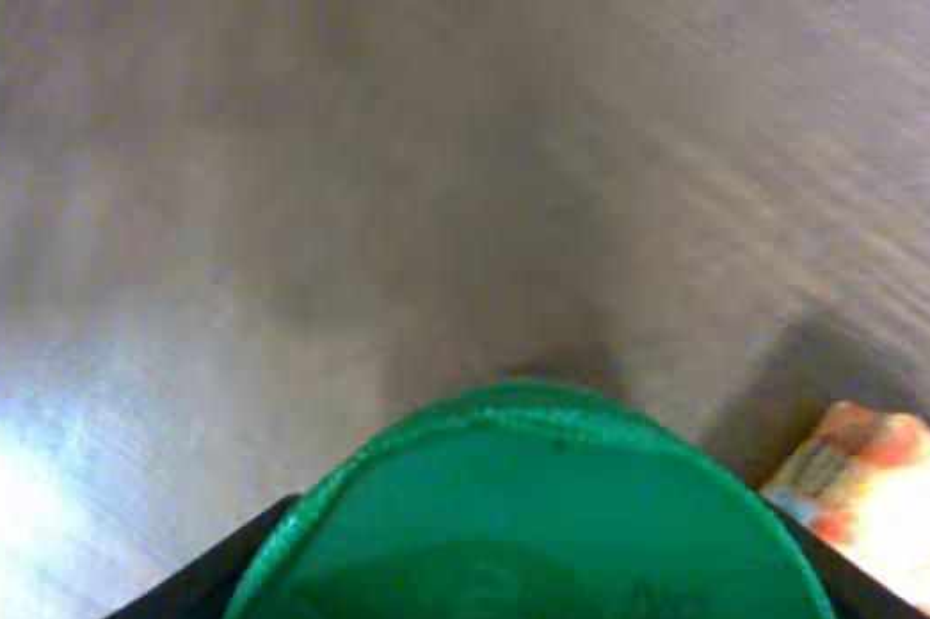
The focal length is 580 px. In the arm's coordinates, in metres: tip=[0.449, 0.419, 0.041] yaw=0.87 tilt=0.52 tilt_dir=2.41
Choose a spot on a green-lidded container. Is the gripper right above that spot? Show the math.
Green-lidded container: at (527, 523)
Where the gripper would land: (511, 529)
Offset right in the image: about 0.001 m
Offset up in the image: about 0.010 m
Image right, in the arm's axes = (cos(yaw), sin(yaw)) = (cos(0.87), sin(0.87)) = (0.645, 0.764)
Image up, in the arm's axes = (-sin(yaw), cos(yaw)) = (-0.764, 0.645)
Move = offset right * image right + offset up * image up = 0.001 * (0.645, 0.764) + 0.010 * (-0.764, 0.645) = (-0.007, 0.007) m
Target = tip + move = (0.449, 0.419) + (-0.007, 0.007) = (0.442, 0.426) m
Distance to move = sqrt((-0.007)^2 + 0.007^2) = 0.010 m
Lined up (within 0.02 m)? 0.010 < 0.02, so yes
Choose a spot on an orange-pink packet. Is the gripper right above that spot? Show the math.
Orange-pink packet: at (911, 507)
Where the gripper would land: (511, 529)
Offset right in the image: about 0.079 m
Offset up in the image: about -0.001 m
Image right, in the arm's axes = (cos(yaw), sin(yaw)) = (cos(0.87), sin(0.87)) = (0.645, 0.764)
Image up, in the arm's axes = (-sin(yaw), cos(yaw)) = (-0.764, 0.645)
Move = offset right * image right + offset up * image up = 0.079 * (0.645, 0.764) + (-0.001) * (-0.764, 0.645) = (0.052, 0.060) m
Target = tip + move = (0.449, 0.419) + (0.052, 0.060) = (0.501, 0.479) m
Distance to move = sqrt(0.052^2 + 0.060^2) = 0.079 m
Lined up (within 0.02 m)? 0.079 >= 0.02, so no
